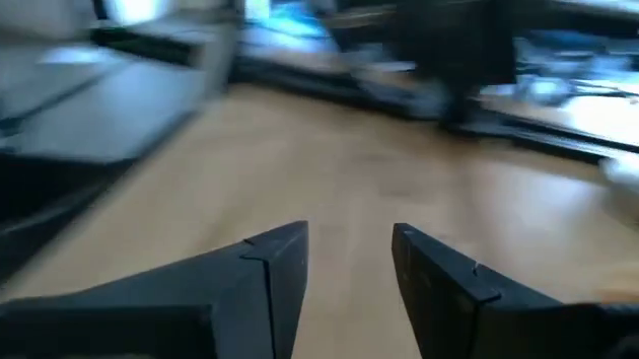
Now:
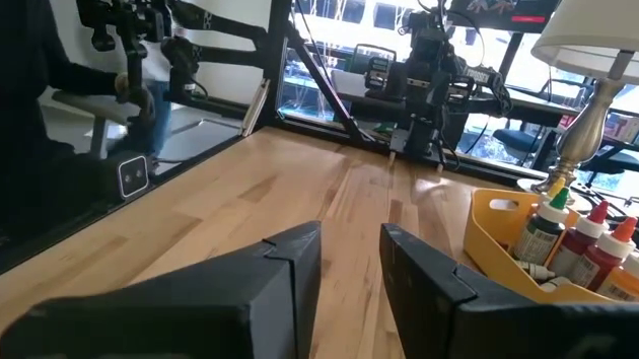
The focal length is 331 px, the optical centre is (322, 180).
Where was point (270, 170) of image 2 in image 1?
[231, 193]
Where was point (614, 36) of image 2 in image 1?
out of view
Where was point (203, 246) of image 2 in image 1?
out of view
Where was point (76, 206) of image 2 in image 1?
out of view
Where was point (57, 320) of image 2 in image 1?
on the gripper
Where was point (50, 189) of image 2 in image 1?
out of view
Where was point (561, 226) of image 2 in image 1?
out of view
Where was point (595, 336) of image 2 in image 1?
on the gripper
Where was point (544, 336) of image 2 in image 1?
on the gripper
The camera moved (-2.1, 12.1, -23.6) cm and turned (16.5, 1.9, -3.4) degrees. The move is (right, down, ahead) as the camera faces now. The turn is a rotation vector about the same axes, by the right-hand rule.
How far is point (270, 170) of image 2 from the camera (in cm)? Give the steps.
Same point in image 1: (231, 193)
Lens distortion: small
Without the rotation = (231, 193) rotated by (-16.5, -1.9, 3.4) degrees = (210, 287)
Shift in y = 287 − 170 = 117 px
Pixels from centre = 287 − 180 = 107 px
Depth = (focal length × move down − pixels from centre × move ahead) ÷ shift = (331 × 12.1 − 107 × (-23.6)) ÷ 117 = (4005.1 − (-2525.2)) ÷ 117 = 6530.3 ÷ 117 = 55.8 cm
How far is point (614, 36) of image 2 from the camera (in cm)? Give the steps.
Same point in image 1: out of view, so can't triangulate
Depth ≈ 43.9 cm
